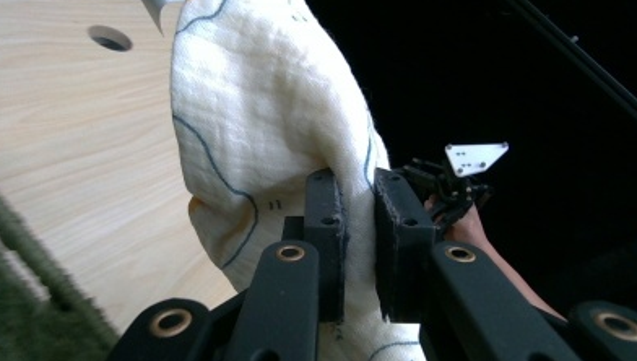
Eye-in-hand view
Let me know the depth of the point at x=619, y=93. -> ~102.4 cm.
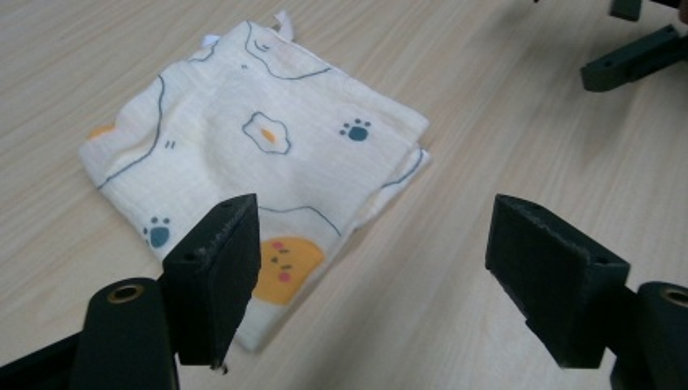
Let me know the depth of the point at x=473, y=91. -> ~23.7 cm.
